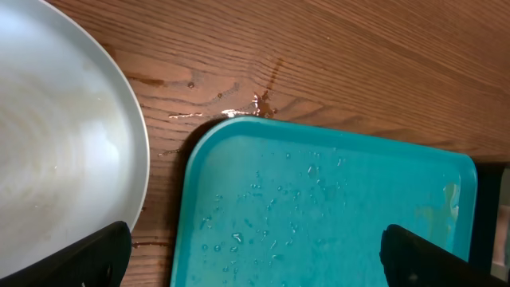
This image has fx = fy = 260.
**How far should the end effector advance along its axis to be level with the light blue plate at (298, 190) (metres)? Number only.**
0.131

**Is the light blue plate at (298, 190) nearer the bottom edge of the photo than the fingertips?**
no

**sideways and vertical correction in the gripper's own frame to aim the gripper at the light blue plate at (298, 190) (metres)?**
0.040 right / 0.075 down

